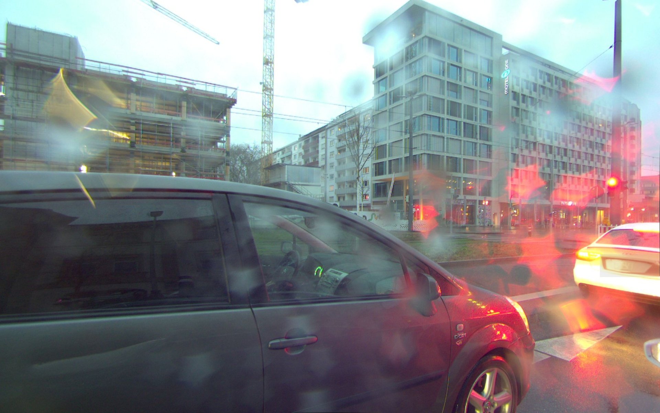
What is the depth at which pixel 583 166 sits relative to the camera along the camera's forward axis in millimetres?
77093

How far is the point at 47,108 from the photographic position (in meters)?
30.0

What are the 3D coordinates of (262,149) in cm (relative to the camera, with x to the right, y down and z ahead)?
(-1378, -1123, 6623)

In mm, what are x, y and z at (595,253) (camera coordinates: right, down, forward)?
(4222, 691, 5438)

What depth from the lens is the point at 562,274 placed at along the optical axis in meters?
5.74

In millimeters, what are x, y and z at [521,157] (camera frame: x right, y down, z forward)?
(36873, -9682, 65858)

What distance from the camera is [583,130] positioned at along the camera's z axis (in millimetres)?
77460

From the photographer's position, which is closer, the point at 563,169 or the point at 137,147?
the point at 137,147

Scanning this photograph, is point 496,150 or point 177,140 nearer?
point 177,140

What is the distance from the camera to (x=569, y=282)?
5671mm

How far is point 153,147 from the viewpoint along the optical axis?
131 feet

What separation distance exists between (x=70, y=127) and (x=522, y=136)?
71.1 meters

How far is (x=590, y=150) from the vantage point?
259 feet

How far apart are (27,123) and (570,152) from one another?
305ft

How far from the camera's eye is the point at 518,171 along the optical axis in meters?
65.1

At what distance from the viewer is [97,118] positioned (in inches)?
1409

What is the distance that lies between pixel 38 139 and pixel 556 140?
283 ft

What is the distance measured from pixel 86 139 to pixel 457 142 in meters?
53.9

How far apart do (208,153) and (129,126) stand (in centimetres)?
893

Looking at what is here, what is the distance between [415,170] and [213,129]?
31.9 m

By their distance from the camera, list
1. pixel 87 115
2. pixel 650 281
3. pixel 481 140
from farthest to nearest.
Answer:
1. pixel 481 140
2. pixel 87 115
3. pixel 650 281

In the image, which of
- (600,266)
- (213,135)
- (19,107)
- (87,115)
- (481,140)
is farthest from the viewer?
(481,140)

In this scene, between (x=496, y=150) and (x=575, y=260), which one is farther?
(x=496, y=150)
